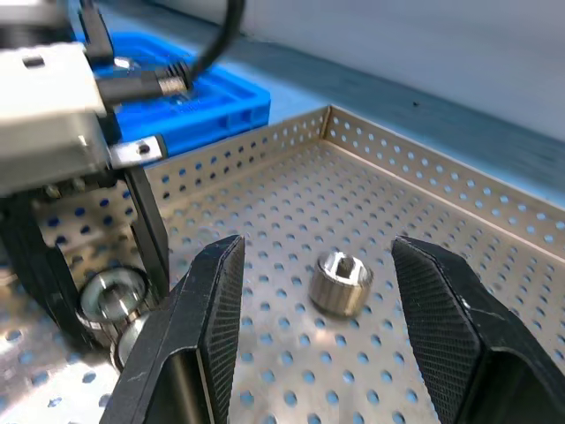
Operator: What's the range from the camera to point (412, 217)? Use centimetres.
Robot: 29.3 centimetres
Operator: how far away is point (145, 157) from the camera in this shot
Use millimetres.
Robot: 151 millimetres
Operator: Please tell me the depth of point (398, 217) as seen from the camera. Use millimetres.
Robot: 290 millimetres
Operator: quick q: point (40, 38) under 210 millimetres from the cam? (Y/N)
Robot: Y
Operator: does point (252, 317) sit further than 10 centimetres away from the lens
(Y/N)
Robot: Y
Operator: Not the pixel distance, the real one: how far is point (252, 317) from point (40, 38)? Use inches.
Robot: 6.2 inches
